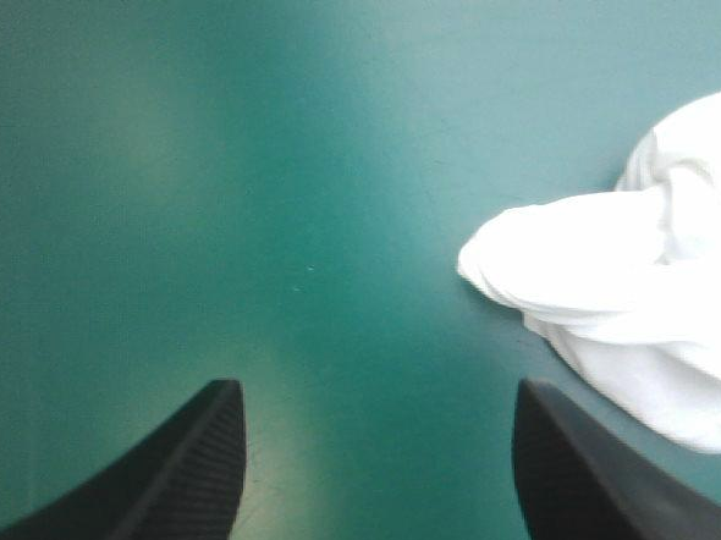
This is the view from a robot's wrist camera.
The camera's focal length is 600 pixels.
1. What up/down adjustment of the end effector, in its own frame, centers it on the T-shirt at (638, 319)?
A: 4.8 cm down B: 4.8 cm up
A: 4.8 cm down
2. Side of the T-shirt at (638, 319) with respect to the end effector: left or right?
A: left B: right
B: right
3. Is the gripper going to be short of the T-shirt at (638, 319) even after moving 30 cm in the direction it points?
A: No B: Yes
A: No
